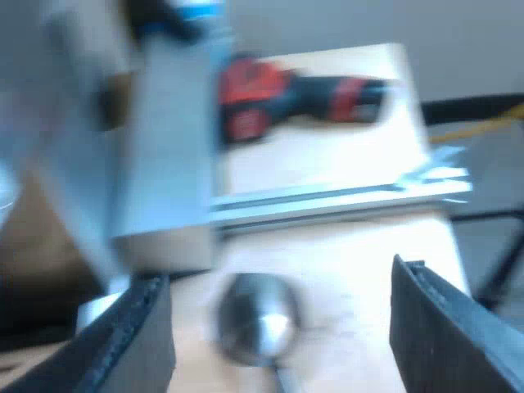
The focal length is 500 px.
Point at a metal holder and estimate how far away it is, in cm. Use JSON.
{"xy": [254, 319], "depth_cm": 35.0}
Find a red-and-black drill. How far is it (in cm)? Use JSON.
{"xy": [299, 98], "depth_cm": 56.6}
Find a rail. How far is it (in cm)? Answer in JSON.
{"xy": [344, 196], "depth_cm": 48.9}
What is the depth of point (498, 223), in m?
1.362
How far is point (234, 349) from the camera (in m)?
0.342
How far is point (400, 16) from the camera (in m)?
1.218
